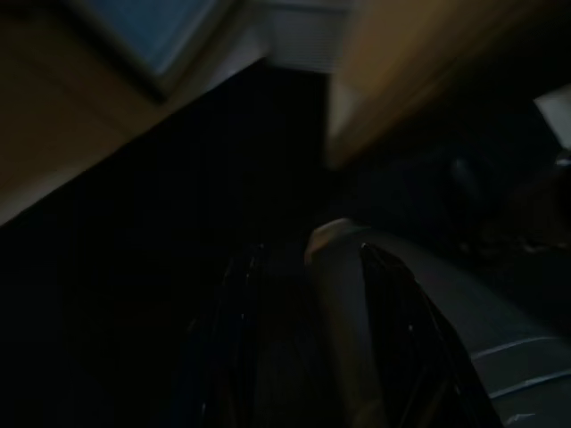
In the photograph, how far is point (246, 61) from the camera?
0.666 m

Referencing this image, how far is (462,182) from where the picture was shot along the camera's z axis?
2.149 ft

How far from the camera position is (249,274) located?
0.284 feet

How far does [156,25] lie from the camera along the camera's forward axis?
0.532 m

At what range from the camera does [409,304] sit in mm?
79

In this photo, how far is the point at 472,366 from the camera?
6.6cm

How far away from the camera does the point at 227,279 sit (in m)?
0.086

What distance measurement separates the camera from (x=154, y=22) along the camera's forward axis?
0.525 m

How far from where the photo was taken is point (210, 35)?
0.647 m
